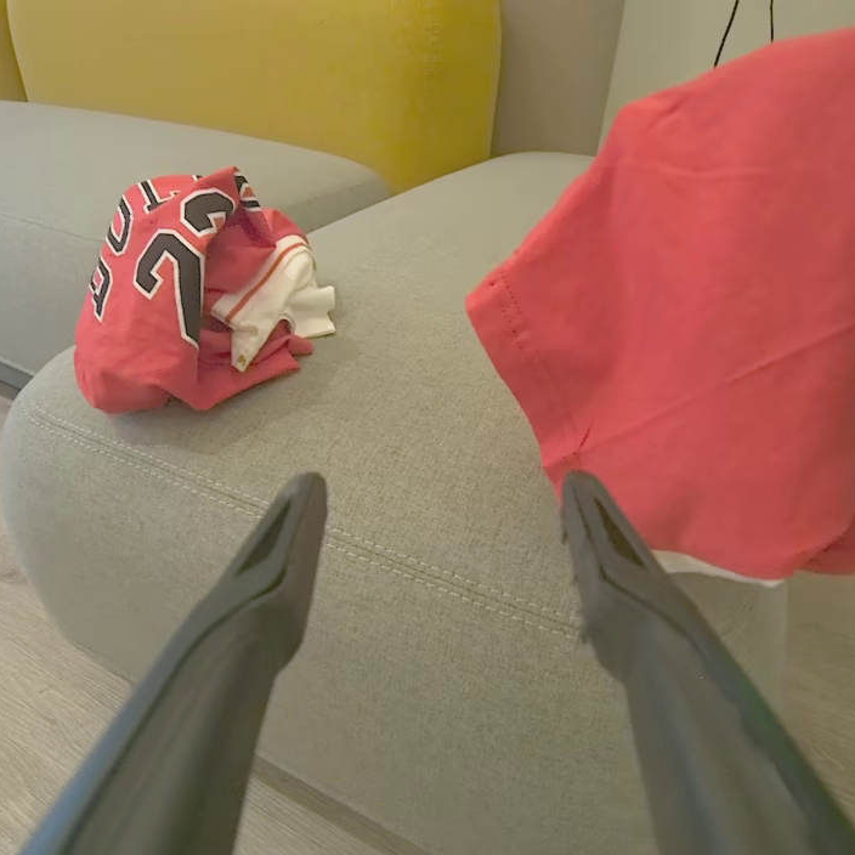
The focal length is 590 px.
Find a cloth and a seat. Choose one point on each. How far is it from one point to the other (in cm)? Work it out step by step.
Cloth: at (702, 311), depth ~ 17.4 cm
Seat: at (448, 720), depth ~ 31.4 cm
Gap across the image ~ 20.8 cm
Depth gap = 31.4 - 17.4 = 14.0 cm
Straight-line distance = sqrt(gap across the image**2 + depth gap**2) = sqrt(20.8**2 + 14.0**2) = 25.1 cm
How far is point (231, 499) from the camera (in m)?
0.348
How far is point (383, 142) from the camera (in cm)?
108.1
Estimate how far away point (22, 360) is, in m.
0.825
